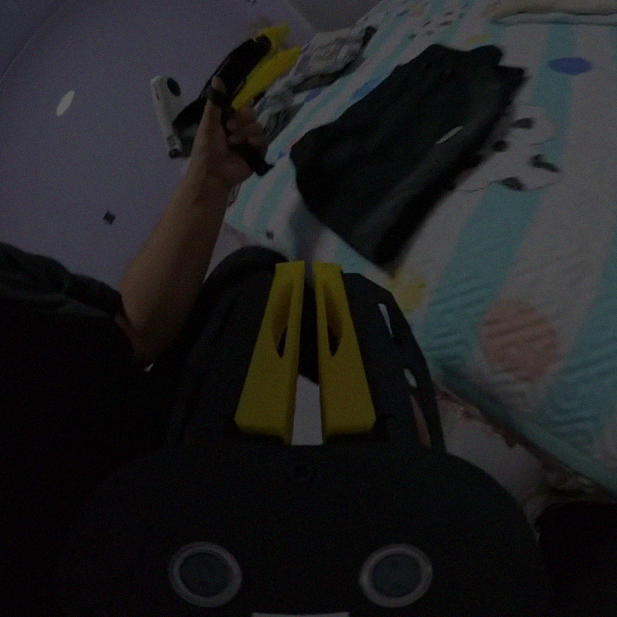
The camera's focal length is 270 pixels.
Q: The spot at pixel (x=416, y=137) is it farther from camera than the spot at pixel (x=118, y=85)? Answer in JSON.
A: {"answer": false}
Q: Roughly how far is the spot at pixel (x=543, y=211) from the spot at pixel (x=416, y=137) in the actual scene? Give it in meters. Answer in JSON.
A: {"answer_m": 0.186}
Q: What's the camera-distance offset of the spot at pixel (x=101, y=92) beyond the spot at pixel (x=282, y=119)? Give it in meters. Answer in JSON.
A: {"answer_m": 0.766}
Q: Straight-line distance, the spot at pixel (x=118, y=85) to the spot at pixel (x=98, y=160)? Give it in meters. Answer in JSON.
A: {"answer_m": 0.714}
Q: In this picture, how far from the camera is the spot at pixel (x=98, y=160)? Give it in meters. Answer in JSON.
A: {"answer_m": 1.725}
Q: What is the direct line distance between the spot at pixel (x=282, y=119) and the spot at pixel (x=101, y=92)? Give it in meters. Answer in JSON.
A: {"answer_m": 2.309}
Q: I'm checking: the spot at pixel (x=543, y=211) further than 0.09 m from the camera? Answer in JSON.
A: {"answer": true}
